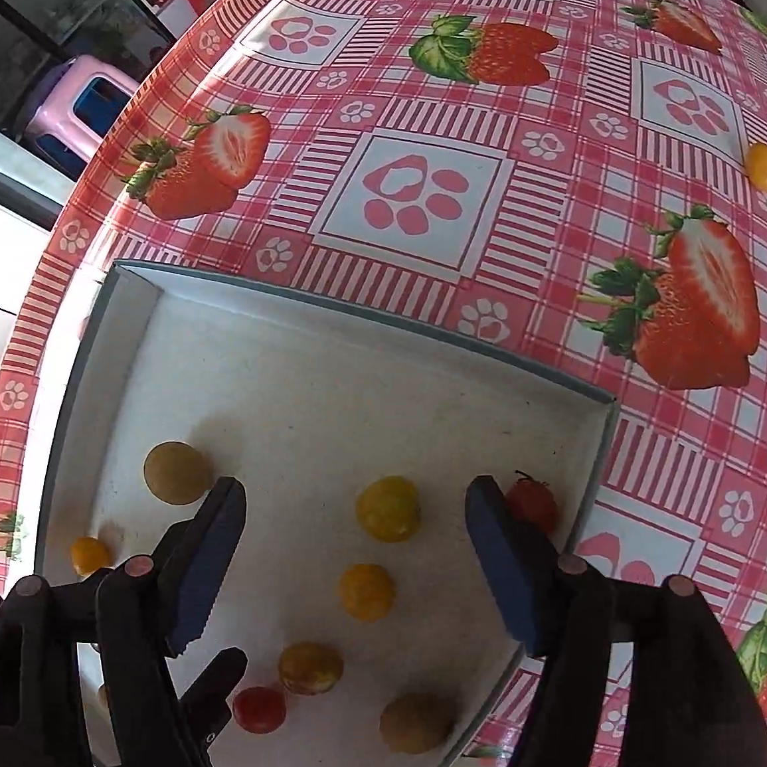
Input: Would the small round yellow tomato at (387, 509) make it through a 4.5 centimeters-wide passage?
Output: Yes.
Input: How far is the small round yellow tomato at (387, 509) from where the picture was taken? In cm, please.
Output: 12.2 centimeters.
